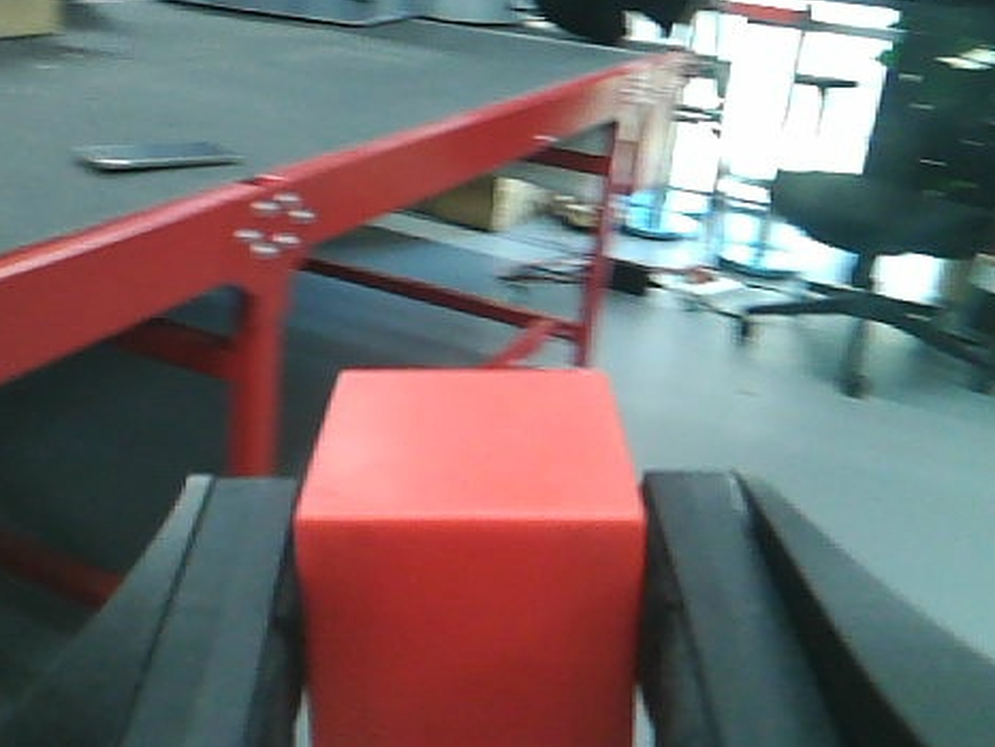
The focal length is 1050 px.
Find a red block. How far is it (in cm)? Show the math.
Position in the image: (470, 521)
Edges: (302, 580), (641, 580)
Apparent size = 641 - 302 = 339 px
Actual size ~ 3.3 cm
Depth = focal length * actual size / apparent size = 1050 * 3.3 / 339 = 10.2 cm
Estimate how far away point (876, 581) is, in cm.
9.7
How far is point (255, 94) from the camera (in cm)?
159.3
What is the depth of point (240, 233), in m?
1.13
